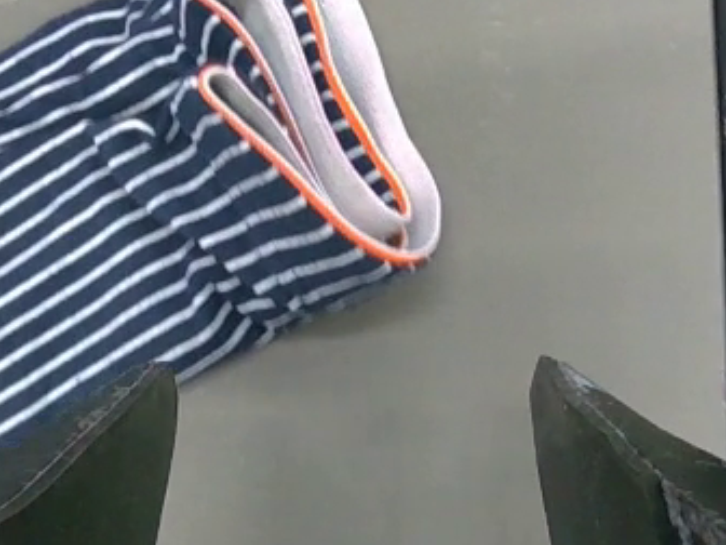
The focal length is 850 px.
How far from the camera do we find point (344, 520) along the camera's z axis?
0.193 metres

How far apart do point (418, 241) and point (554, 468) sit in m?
0.055

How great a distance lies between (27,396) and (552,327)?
12.1cm

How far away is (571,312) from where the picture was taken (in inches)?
7.12

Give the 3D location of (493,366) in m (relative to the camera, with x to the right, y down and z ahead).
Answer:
(0.028, 0.020, 0.185)

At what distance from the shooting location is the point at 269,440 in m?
0.198

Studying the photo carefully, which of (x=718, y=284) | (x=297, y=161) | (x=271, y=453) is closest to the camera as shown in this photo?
(x=297, y=161)

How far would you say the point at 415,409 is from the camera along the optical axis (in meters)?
0.189

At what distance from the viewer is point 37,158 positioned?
19.2 cm

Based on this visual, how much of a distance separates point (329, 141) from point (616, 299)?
70 mm

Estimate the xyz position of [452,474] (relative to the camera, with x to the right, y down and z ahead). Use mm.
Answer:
(20, 45, 187)

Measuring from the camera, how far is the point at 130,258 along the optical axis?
18.7cm

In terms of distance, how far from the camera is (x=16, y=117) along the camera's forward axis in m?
0.195

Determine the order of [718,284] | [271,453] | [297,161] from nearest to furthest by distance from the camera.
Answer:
[297,161]
[718,284]
[271,453]

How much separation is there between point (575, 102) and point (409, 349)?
0.064m

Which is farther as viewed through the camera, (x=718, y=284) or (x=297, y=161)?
(x=718, y=284)

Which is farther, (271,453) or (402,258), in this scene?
(271,453)

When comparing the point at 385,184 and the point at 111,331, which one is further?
the point at 111,331

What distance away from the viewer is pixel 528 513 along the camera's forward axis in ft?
0.600

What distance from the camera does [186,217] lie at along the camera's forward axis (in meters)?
0.174

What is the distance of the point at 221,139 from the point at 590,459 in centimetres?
8.4

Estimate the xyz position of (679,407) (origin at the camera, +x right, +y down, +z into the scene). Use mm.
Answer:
(65, 28, 175)
